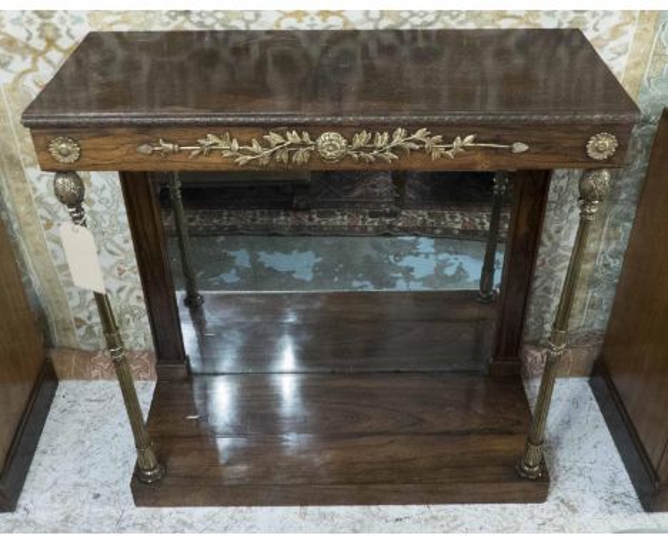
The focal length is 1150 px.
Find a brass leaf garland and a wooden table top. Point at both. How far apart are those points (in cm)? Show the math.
Brass leaf garland: at (326, 147), depth ≈ 177.2 cm
Wooden table top: at (331, 103), depth ≈ 177.9 cm
Gap across the image ≈ 7.0 cm
Depth gap = 177.9 - 177.2 = 0.7 cm
Distance = √(gap across the image² + depth gap²) = √(7.0² + 0.7²) = 7.0 cm
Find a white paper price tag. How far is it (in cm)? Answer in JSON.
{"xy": [82, 257], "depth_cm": 185.9}
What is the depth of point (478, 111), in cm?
175.1
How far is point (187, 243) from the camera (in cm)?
233.2
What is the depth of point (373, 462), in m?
2.287
